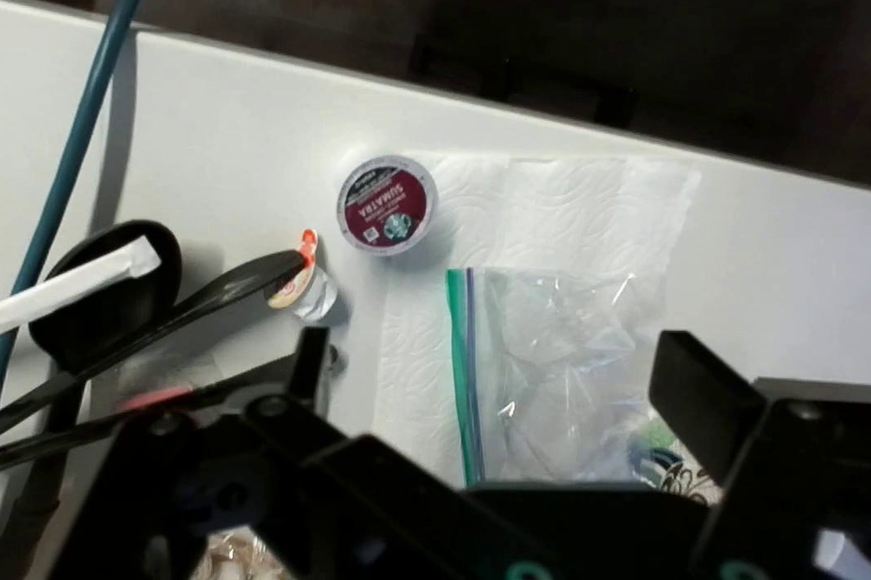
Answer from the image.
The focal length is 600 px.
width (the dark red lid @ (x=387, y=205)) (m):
0.048
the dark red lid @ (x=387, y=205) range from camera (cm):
29.4
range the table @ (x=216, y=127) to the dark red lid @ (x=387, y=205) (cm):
9.2
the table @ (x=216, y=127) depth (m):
0.294
